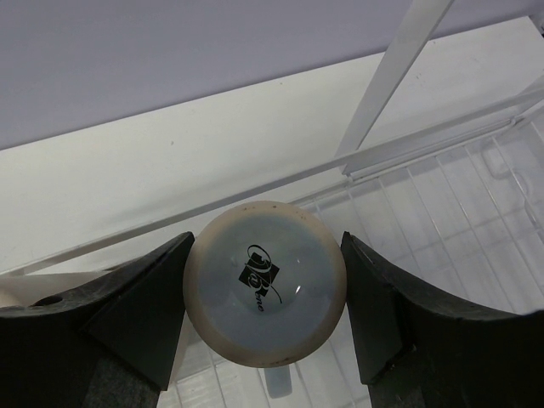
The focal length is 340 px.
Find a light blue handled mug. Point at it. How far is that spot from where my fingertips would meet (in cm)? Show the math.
Where the fingertips would meet: pixel (266, 243), depth: about 14.9 cm
Light blue handled mug: pixel (265, 276), depth: about 13.6 cm
Ahead = object depth - fingertip depth = 13.6 - 14.9 = -1.3 cm
Right of the fingertips: about 0.0 cm
Down from the fingertips: about 1.2 cm
Straight-line distance = sqrt(ahead^2 + right^2 + down^2) = sqrt((-1.3)^2 + 0.0^2 + 1.2^2) = 1.8 cm
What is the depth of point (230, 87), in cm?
32.5
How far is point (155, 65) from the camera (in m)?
0.267
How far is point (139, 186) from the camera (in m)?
0.291
